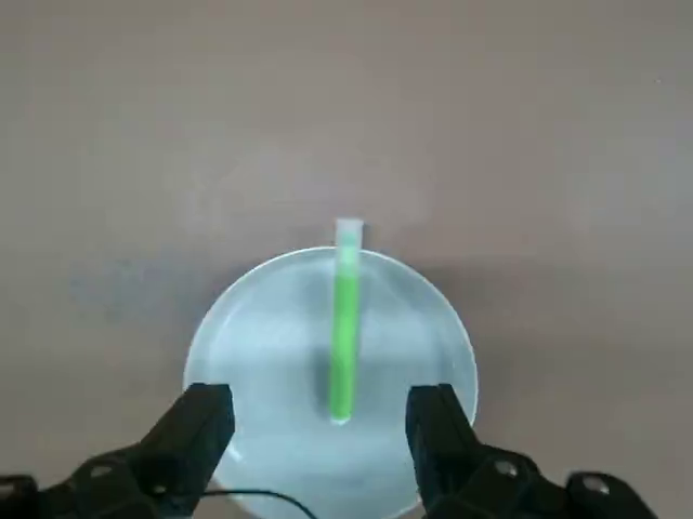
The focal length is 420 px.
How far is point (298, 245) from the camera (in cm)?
27.9
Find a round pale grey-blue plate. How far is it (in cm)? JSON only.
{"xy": [273, 374], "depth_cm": 27.7}
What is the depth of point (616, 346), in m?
0.293
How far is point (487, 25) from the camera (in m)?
0.278
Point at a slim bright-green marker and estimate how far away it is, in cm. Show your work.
Pixel: (347, 324)
Edge pixels: (340, 424), (350, 219)
Apparent span = sqrt((350 - 340)**2 + (424 - 219)**2) = 205 px
Real span ~ 13.7 cm
Distance from the camera = focal length * real span / apparent span = 420 * 13.7 / 205 = 28.1 cm
